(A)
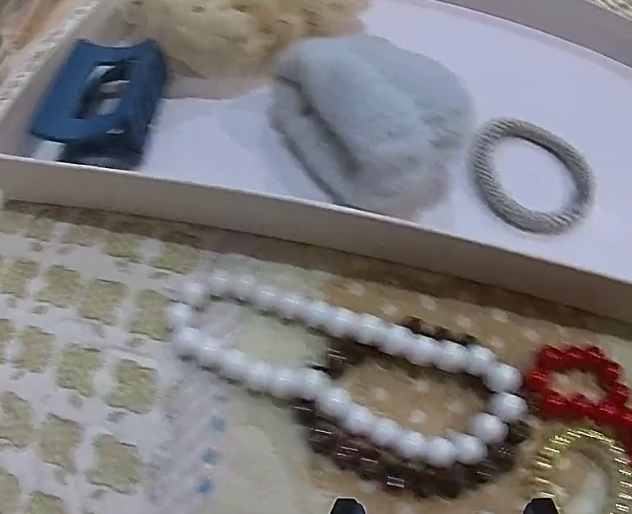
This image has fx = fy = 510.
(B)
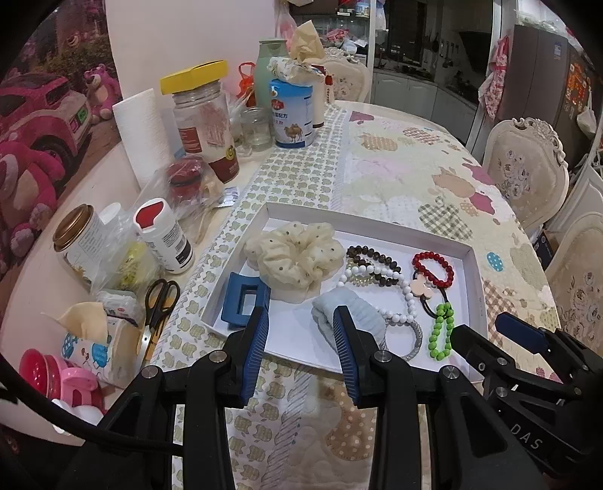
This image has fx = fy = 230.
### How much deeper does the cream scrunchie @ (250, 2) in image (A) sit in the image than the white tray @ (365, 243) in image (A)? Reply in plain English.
Close to 4.6 centimetres.

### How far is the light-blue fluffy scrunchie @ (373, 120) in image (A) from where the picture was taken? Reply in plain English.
Depth: 16.5 centimetres.

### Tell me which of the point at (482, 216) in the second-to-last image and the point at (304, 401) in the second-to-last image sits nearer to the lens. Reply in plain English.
The closer one is the point at (304, 401) in the second-to-last image.

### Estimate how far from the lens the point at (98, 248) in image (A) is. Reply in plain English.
Somewhere near 18.8 centimetres.

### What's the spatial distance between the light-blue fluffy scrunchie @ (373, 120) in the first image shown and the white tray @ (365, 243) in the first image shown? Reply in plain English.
It comes to 4.2 centimetres.

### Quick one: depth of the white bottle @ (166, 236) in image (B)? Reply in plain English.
It's about 26.0 centimetres away.

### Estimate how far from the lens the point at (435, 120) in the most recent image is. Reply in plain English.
It's about 244.0 centimetres away.

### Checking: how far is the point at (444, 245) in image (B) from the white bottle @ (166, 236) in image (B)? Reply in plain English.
Roughly 39.4 centimetres in a straight line.

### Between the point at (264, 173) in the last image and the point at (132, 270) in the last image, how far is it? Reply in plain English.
I get 32.2 centimetres.

